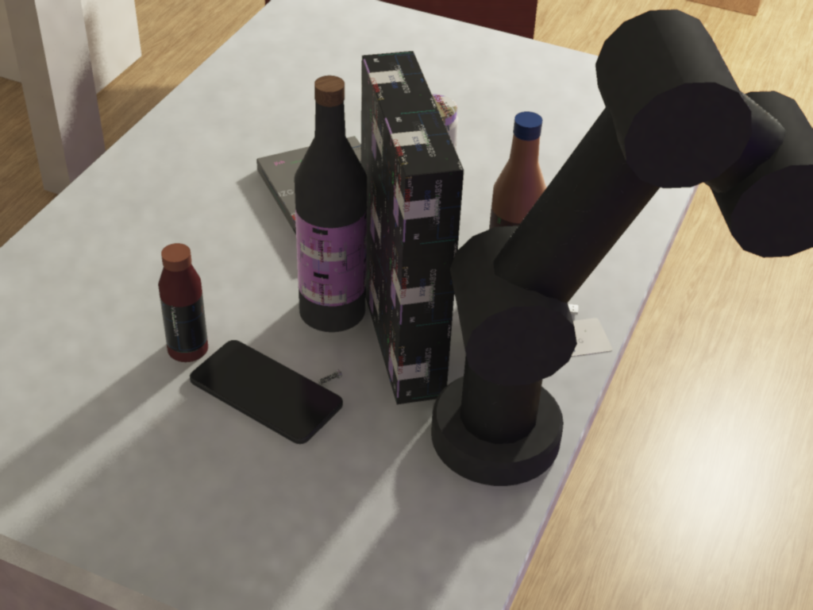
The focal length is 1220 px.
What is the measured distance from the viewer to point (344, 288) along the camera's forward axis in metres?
1.328

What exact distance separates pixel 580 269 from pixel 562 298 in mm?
36

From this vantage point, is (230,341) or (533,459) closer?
(533,459)

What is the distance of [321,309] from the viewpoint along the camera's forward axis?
1346mm

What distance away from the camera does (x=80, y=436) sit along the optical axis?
1.245 m

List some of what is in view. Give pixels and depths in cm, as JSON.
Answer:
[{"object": "bottle", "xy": [331, 219], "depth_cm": 125.9}]

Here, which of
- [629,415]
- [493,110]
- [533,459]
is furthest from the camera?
[629,415]

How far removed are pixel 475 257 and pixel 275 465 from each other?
299 mm

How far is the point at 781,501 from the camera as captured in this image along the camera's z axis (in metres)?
2.211

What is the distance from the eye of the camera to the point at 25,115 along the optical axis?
3.030m

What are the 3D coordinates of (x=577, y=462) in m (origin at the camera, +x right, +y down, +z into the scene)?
(0.317, 0.292, 2.263)

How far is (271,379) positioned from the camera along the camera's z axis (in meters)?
1.301

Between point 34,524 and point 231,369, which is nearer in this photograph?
point 34,524

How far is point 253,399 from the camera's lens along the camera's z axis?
1279 millimetres

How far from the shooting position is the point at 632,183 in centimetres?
100.1

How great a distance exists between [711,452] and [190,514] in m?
1.363

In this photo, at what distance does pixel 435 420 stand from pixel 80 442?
0.361m

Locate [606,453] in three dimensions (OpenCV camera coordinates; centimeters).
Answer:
(37.5, 27.7, 228.2)
